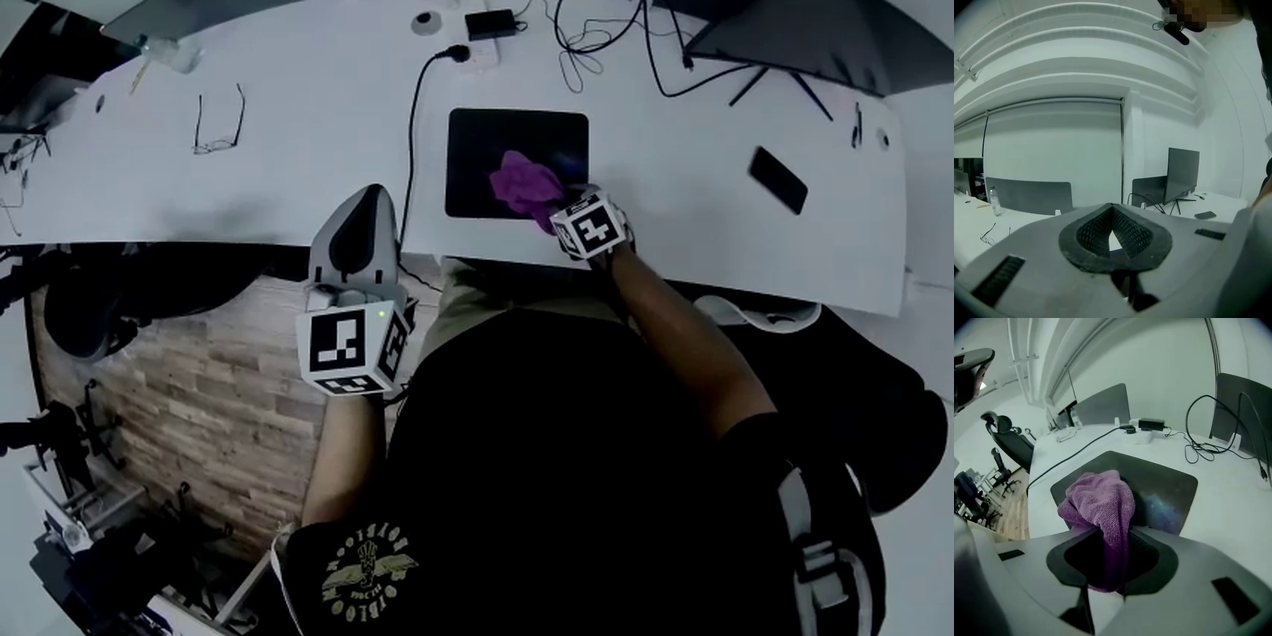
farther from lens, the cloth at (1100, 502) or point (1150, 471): point (1150, 471)
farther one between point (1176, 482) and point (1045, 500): point (1045, 500)
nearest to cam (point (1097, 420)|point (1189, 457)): point (1189, 457)
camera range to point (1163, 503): 123 millimeters
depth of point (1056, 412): 2296 millimeters
